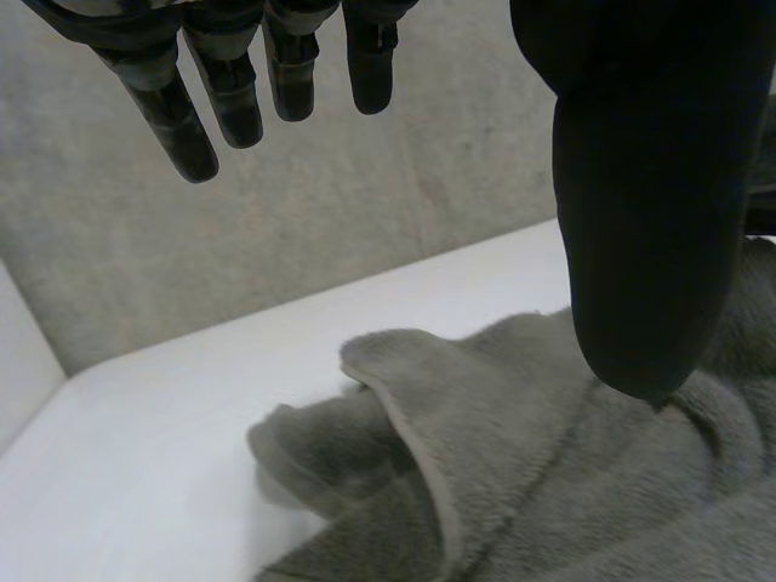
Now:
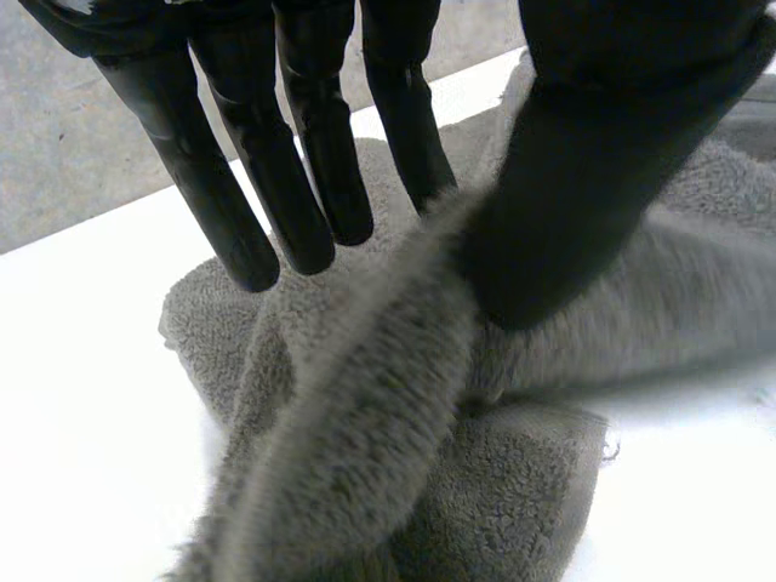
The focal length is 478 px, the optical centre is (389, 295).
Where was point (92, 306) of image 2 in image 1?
[293, 390]
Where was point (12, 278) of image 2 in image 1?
[231, 349]
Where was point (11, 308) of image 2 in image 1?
[231, 378]
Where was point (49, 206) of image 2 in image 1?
[262, 289]
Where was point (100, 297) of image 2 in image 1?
[298, 383]
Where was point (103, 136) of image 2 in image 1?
[313, 237]
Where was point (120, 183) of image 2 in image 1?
[317, 275]
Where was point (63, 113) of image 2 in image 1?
[288, 218]
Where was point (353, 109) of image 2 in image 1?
[524, 225]
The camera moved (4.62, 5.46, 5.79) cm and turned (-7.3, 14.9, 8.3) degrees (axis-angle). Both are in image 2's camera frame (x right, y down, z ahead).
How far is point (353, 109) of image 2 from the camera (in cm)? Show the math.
Same point in image 1: (524, 225)
Lens distortion: small
Corrected for the turn = (524, 225) rotated by (7.3, -14.9, -8.3) degrees = (383, 155)
Disparity in y = 155 − 109 = 46 px
Pixels from centre = 155 − 295 = -140 px
Depth = (focal length × move down − pixels from centre × move ahead) / disparity = (478 × 5.46 − (-140) × 5.79) / 46 = (2609.88 − (-810.6)) / 46 = 3420.48 / 46 = 74.4 cm
